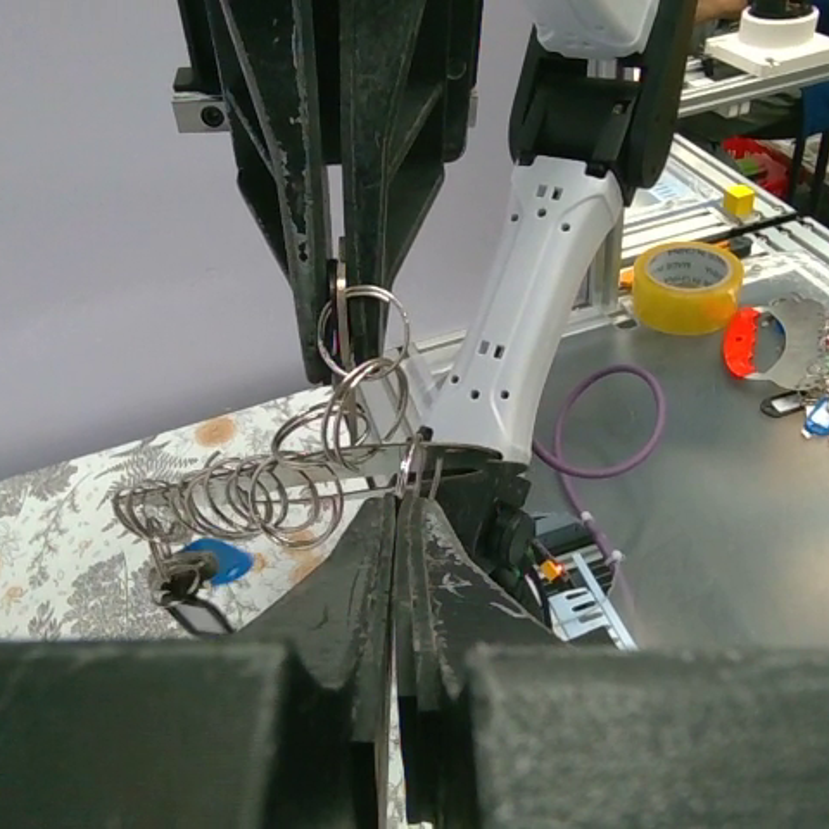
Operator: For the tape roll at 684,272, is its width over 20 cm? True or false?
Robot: False
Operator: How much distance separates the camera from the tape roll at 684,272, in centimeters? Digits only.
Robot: 76.6
